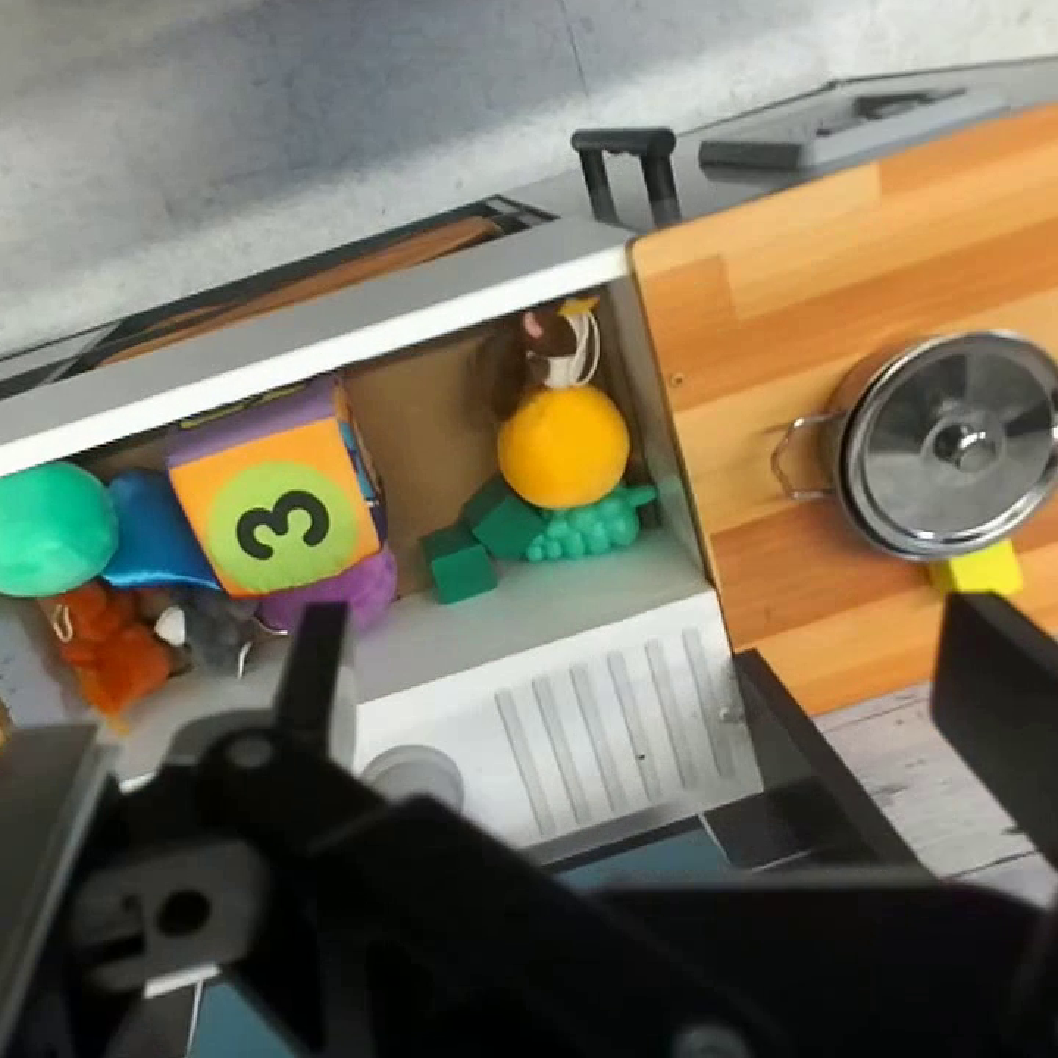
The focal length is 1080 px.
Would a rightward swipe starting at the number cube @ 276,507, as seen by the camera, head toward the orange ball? yes
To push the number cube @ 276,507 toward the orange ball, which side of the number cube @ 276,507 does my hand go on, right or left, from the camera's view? left
